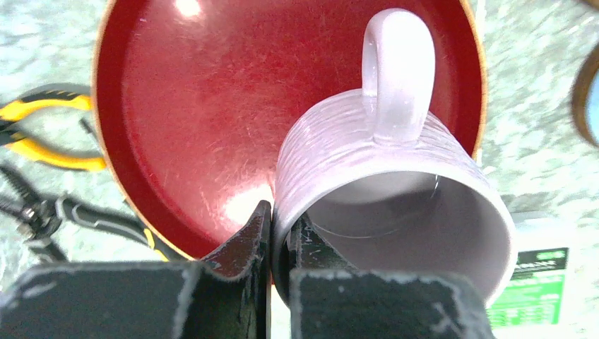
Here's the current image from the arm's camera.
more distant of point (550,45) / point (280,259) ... Point (550,45).
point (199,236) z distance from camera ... 0.292 metres.
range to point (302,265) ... 0.075 metres.
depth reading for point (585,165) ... 0.267 metres.
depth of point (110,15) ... 0.215 metres.
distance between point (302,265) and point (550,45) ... 0.283 metres.
